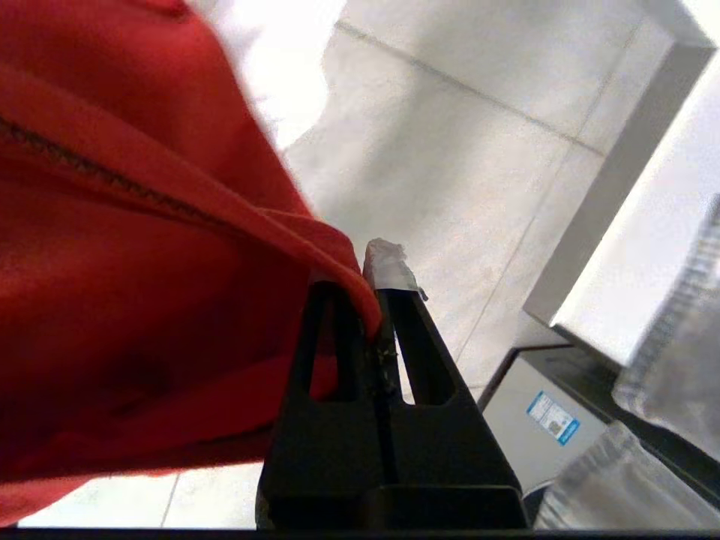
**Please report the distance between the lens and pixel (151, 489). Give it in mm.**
The depth of pixel (151, 489) is 719 mm.

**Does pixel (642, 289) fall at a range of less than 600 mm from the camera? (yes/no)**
No

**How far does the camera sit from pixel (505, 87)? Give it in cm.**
Pixel (505, 87) is at a depth of 72.1 cm.

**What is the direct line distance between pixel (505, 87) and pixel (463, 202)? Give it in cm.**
A straight line from pixel (505, 87) to pixel (463, 202) would be 18.0 cm long.

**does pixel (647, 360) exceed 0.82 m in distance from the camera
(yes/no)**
No

